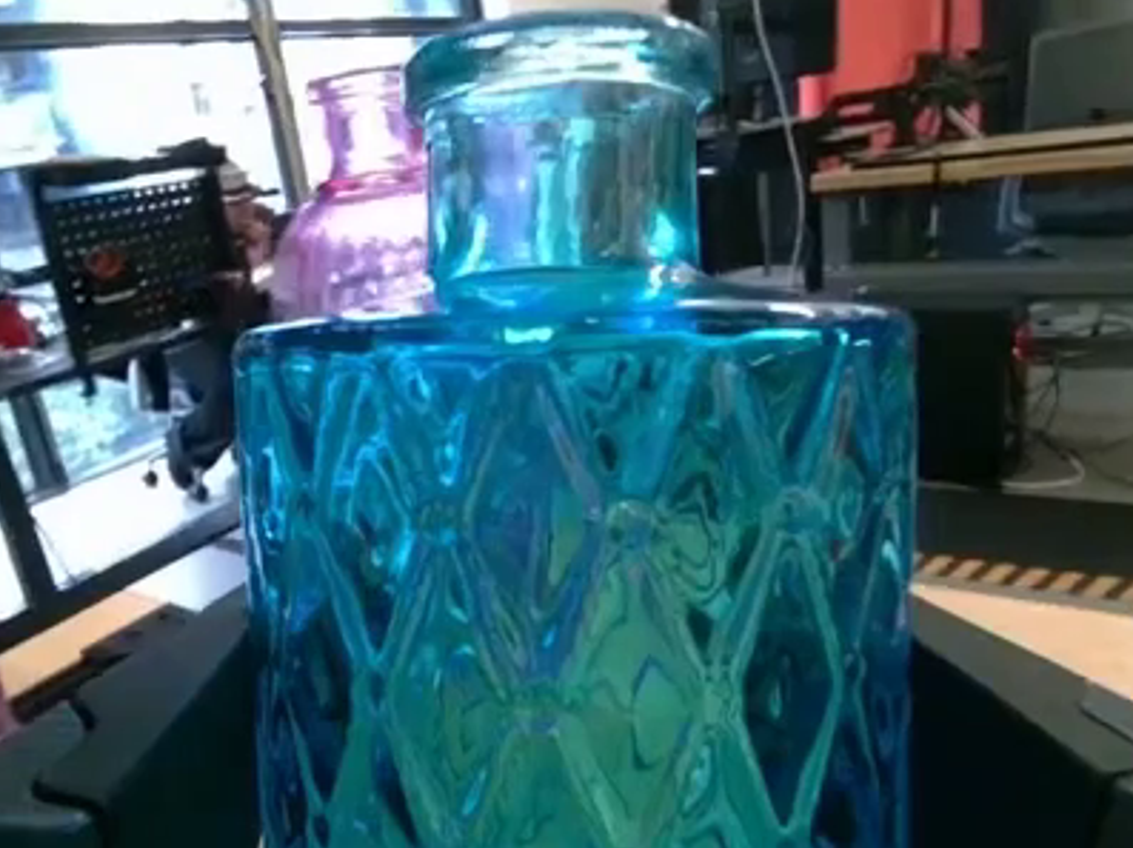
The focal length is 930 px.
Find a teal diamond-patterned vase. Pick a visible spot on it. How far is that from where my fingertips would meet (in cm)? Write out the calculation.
Where the fingertips would meet: pixel (553, 620), depth: about 10.9 cm
Teal diamond-patterned vase: pixel (580, 469), depth: about 6.8 cm
Forward = object depth - fingertip depth = 6.8 - 10.9 = -4.1 cm
Right of the fingertips: about -0.2 cm
Down from the fingertips: about -1.8 cm
Straight-line distance = sqrt(forward^2 + right^2 + down^2) = sqrt((-4.1)^2 + (-0.2)^2 + (-1.8)^2) = 4.5 cm
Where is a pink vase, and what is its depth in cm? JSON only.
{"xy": [352, 246], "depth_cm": 19.6}
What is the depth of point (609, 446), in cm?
6.8
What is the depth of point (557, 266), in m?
0.081
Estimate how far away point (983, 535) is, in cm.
218.8
